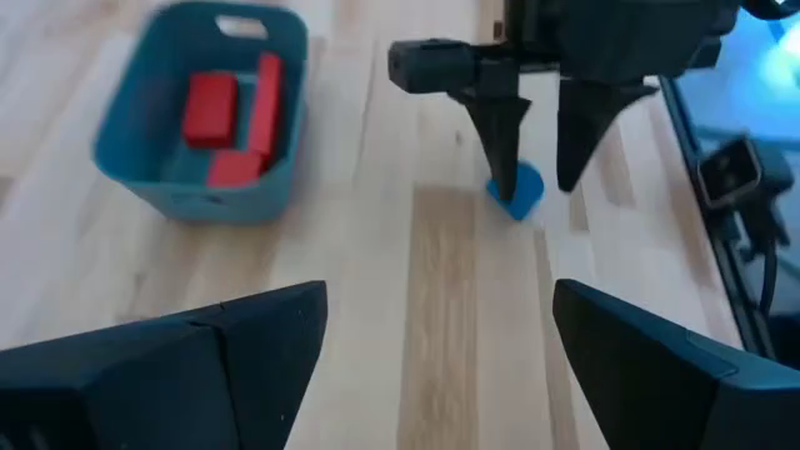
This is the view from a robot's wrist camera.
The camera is 255 millimetres above the work surface.
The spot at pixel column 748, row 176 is 47 millimetres above the work surface.
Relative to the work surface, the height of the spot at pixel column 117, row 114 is 54 millimetres.
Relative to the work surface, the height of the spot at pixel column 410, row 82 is 112 millimetres.
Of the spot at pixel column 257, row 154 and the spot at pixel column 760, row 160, the spot at pixel column 257, row 154 is lower.
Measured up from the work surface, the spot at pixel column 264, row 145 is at 31 millimetres.
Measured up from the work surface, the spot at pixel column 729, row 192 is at 31 millimetres.
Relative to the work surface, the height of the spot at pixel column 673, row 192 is 0 millimetres.
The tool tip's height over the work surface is 150 millimetres.
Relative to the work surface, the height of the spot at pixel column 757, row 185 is 50 millimetres.
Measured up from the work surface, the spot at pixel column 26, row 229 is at 0 millimetres.
